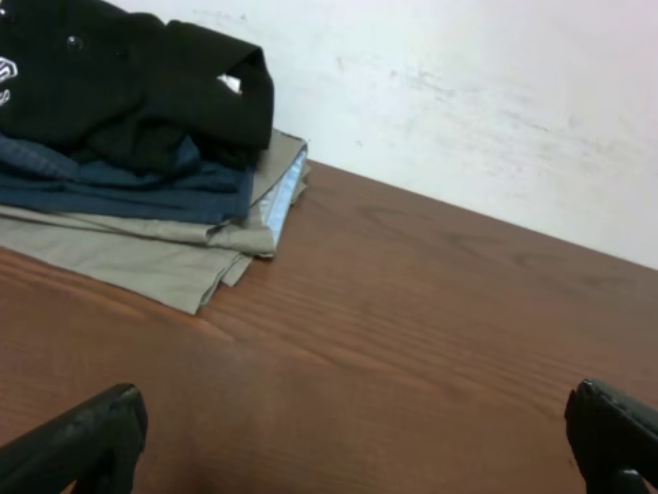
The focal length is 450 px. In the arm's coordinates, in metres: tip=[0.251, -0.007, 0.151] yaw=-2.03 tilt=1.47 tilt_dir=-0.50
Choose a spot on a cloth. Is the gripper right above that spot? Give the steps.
Cloth: pixel (106, 84)
Where the gripper would land: below the picture
Offset right in the picture: about -0.191 m
Offset up in the picture: about 0.304 m
Picture right, in the arm's axes = (cos(yaw), sin(yaw)) = (cos(-2.03), sin(-2.03)) = (-0.443, -0.896)
Picture up, in the arm's axes = (-sin(yaw), cos(yaw)) = (0.896, -0.443)
Move = offset right * picture right + offset up * picture up = -0.191 * (-0.443, -0.896) + 0.304 * (0.896, -0.443) = (0.357, 0.036) m
New position = tip + move = (0.251, -0.007) + (0.357, 0.036) = (0.608, 0.029) m
Distance to move = sqrt(0.357^2 + 0.036^2) = 0.359 m
Lined up (within 0.02 m)? 0.359 >= 0.02, so no
